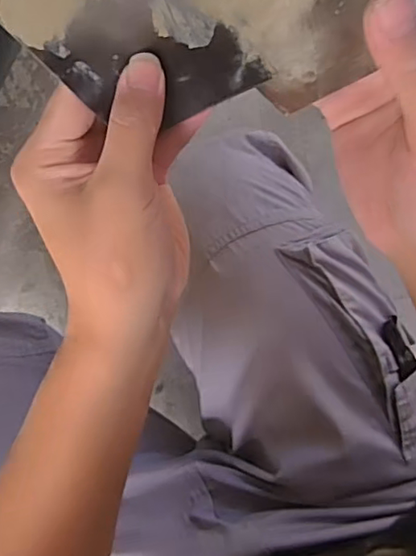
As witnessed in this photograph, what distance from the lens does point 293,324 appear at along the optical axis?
461 mm

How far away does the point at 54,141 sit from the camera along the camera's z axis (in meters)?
0.240

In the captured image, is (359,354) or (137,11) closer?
(137,11)

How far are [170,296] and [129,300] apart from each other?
1.14 inches

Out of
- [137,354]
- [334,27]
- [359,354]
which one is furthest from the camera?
[359,354]

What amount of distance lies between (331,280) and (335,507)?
18.3 centimetres

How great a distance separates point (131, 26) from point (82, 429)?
19.1cm

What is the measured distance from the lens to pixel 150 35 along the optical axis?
9.09 inches

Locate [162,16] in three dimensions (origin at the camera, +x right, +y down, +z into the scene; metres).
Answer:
(-0.020, -0.114, 0.228)

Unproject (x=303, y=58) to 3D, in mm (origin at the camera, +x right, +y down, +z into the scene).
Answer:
(42, -95, 231)

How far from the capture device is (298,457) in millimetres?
471

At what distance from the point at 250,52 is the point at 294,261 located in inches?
9.35

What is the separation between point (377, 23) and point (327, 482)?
387 millimetres

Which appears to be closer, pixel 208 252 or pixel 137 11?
pixel 137 11

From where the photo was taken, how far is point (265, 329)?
1.528ft

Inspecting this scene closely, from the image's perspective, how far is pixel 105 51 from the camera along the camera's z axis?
0.754 ft

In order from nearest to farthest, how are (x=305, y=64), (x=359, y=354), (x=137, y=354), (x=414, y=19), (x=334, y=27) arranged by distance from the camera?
(x=414, y=19)
(x=334, y=27)
(x=305, y=64)
(x=137, y=354)
(x=359, y=354)

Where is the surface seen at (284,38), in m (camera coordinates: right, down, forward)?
(0.033, -0.102, 0.226)

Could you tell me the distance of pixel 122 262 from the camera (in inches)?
9.39

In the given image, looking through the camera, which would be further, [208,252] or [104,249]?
[208,252]

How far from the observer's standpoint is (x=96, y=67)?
23.2 cm

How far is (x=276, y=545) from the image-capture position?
468 mm

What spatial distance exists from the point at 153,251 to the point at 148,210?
0.058ft
